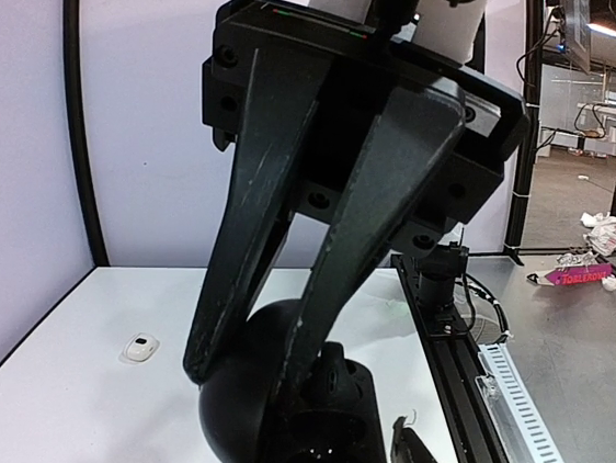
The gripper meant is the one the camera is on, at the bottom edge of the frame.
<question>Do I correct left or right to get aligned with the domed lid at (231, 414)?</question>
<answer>left</answer>
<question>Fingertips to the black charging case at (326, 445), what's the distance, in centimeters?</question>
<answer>2.6 centimeters</answer>
